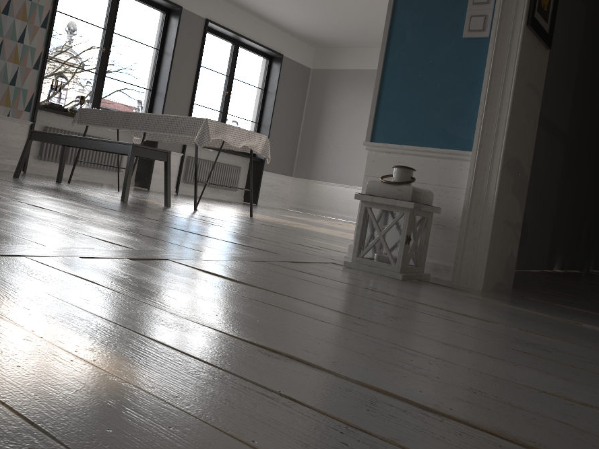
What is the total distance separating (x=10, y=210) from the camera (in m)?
2.58

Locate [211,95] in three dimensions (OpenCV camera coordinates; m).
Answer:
(-7.47, -11.03, 50.26)

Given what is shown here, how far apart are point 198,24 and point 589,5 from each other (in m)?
5.41

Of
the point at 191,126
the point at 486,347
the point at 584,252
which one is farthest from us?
the point at 584,252

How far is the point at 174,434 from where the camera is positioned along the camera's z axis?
2.12 ft

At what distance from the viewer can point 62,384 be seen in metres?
0.73

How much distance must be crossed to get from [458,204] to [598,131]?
4.11 m

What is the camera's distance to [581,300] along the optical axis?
2921mm

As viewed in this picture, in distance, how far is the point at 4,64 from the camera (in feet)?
21.3

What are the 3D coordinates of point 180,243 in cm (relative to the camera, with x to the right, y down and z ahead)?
(-48, 7, 242)

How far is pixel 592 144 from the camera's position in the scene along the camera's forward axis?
582 cm

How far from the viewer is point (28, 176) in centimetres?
634

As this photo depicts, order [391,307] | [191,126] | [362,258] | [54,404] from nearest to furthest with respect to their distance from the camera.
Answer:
[54,404] < [391,307] < [362,258] < [191,126]

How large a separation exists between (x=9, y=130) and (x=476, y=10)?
5.71 metres

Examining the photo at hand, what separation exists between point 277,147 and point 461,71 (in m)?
7.79

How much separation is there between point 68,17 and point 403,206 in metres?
42.2

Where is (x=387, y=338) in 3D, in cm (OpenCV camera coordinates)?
(19, 24, 130)

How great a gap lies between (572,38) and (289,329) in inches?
178

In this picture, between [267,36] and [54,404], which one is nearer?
[54,404]

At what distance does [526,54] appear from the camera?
259 cm

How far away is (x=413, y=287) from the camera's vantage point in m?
2.29

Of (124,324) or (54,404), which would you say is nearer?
(54,404)

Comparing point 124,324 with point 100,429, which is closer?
point 100,429
